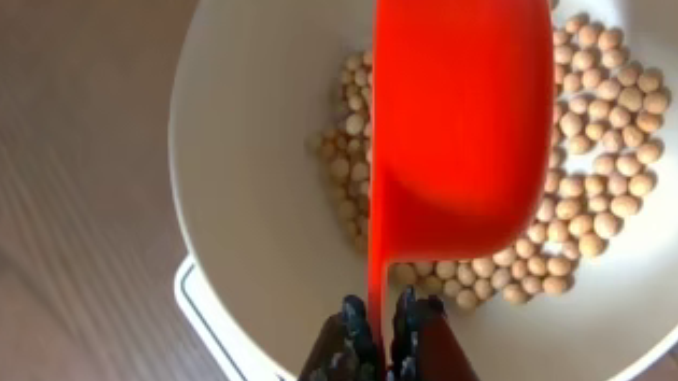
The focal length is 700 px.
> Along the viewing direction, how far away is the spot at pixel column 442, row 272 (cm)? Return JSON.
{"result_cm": 23.3}
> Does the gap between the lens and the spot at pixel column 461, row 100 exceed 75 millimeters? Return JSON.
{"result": true}
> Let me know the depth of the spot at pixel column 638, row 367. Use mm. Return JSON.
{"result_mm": 151}
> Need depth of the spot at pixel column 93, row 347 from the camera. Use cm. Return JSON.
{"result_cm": 36.2}
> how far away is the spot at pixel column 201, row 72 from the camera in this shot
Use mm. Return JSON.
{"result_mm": 225}
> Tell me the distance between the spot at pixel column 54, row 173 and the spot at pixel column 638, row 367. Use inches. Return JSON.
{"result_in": 13.0}
